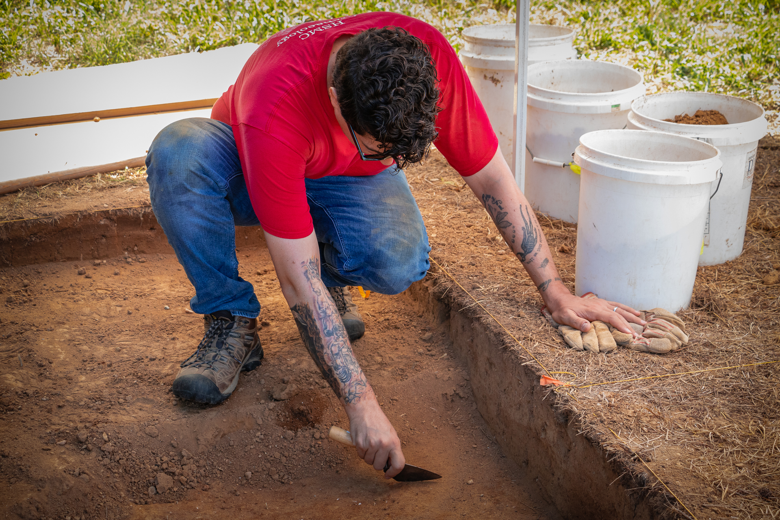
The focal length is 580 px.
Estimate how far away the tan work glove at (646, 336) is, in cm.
191.2
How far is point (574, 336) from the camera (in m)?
1.905
